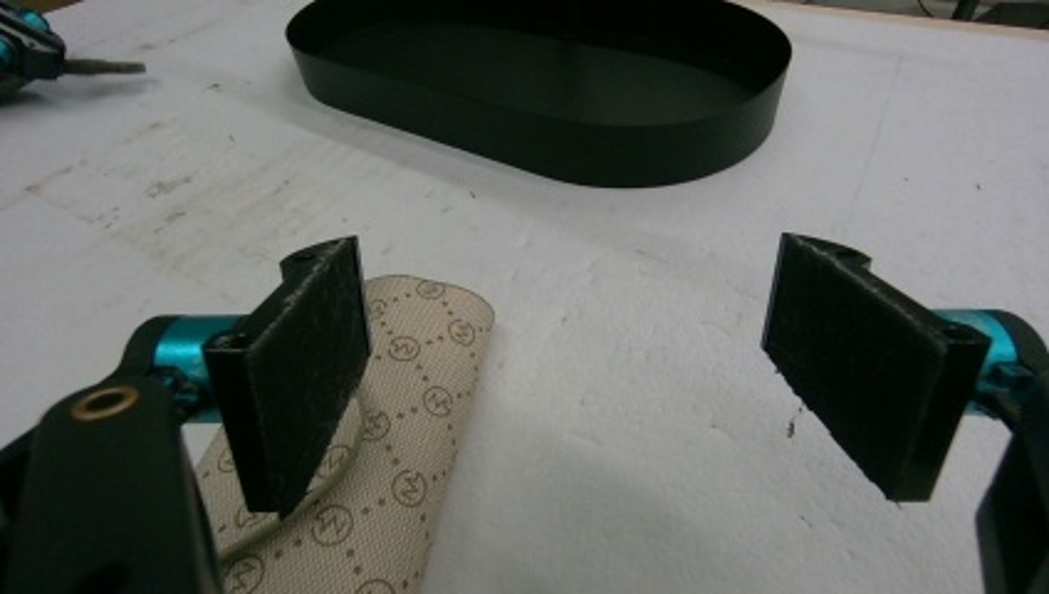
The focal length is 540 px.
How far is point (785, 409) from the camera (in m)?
0.15
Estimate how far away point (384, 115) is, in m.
0.28
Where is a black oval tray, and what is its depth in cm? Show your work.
Position in the image: (614, 92)
Opposite edges: (315, 94), (778, 94)
Span in pixels = 778 − 315 = 463 px
Actual span ≈ 24.0 cm
Depth = focal length × actual span ÷ span in pixels = 540 × 24.0 ÷ 463 = 28.0 cm
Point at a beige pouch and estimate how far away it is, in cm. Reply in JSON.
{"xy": [347, 545], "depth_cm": 11.1}
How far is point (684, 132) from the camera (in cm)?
21.3
